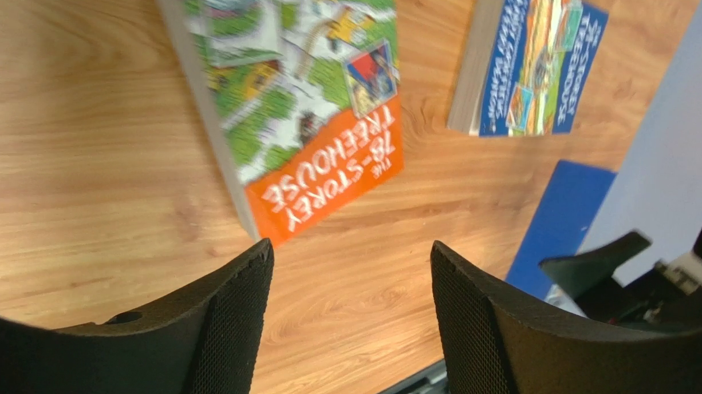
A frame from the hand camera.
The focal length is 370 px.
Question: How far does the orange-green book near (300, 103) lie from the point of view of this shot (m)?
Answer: 0.213 metres.

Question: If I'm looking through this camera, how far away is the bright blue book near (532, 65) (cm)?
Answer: 34.7 centimetres.

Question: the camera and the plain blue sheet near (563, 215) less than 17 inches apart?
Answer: No.

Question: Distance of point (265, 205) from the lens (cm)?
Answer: 22.2 centimetres.

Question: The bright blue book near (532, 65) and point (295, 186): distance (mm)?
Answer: 263 millimetres.

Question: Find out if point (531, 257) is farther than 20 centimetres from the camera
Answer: Yes.

